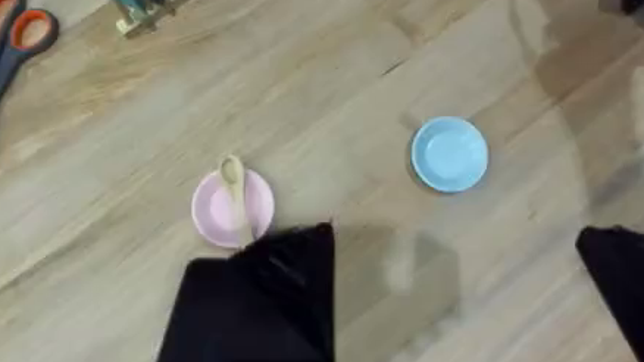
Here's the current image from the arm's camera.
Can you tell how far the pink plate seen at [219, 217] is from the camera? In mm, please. ~527 mm
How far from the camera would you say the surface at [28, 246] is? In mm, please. ~517 mm
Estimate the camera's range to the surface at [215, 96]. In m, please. ~0.554 m
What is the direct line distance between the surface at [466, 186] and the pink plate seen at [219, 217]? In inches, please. ~9.8 in
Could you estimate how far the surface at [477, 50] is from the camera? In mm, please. ~577 mm
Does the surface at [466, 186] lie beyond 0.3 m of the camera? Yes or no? yes
